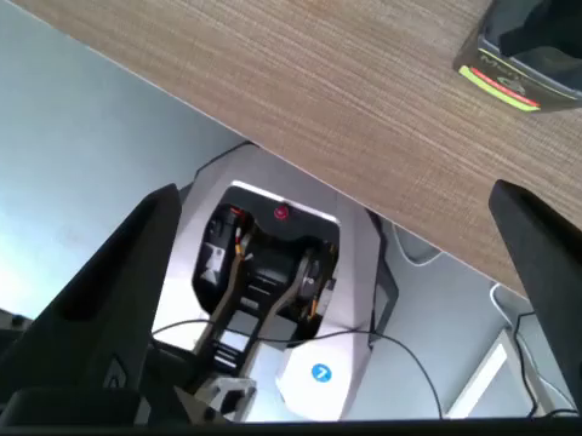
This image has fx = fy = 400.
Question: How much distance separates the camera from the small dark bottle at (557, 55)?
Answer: The small dark bottle at (557, 55) appears at a camera distance of 145 mm.

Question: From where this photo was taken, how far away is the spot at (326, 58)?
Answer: The distance from the camera to the spot at (326, 58) comes out to 289 mm.

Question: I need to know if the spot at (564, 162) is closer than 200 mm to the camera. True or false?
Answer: false

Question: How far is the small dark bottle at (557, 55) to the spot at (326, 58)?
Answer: Straight-line distance, the small dark bottle at (557, 55) to the spot at (326, 58): 171 mm.

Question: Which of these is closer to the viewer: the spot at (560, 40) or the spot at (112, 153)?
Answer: The nearer to the camera, of the spot at (560, 40) and the spot at (112, 153), is the spot at (560, 40).

